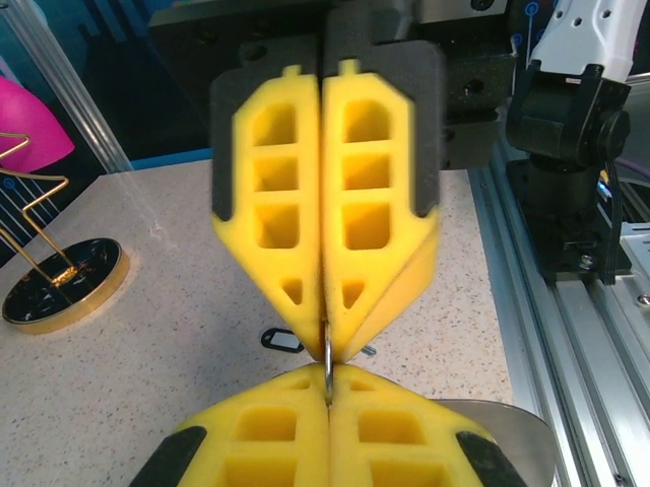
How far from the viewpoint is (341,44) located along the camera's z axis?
0.09 m

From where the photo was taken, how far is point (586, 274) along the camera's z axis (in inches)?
13.58

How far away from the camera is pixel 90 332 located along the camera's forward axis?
0.45m

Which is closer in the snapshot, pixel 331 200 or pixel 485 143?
pixel 331 200

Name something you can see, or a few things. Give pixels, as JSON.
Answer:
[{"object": "keyring", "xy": [327, 361]}]

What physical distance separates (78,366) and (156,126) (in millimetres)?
536

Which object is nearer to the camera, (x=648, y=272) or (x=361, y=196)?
(x=361, y=196)

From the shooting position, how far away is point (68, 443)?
0.34 meters

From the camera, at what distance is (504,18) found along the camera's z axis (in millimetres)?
105

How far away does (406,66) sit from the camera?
8.6 cm

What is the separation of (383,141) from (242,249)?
39 mm

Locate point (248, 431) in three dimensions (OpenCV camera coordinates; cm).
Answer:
(-1.4, 3.4, 7.1)

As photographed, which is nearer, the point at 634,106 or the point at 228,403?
the point at 228,403

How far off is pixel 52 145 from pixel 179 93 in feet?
1.02

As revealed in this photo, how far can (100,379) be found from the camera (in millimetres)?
390

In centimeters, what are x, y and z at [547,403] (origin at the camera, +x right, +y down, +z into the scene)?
(15.9, 11.5, 27.9)

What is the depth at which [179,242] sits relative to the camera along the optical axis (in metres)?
0.55

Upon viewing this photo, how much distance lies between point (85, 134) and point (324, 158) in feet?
2.85
